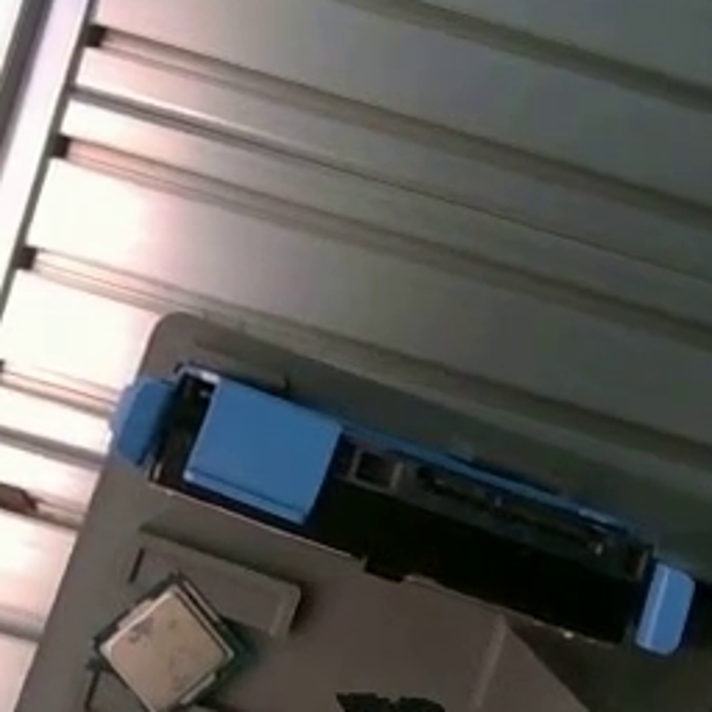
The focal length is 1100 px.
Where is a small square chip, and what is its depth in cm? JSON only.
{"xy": [173, 649], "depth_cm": 35.1}
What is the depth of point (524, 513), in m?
0.221
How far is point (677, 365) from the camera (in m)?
0.378
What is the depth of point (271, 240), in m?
0.376
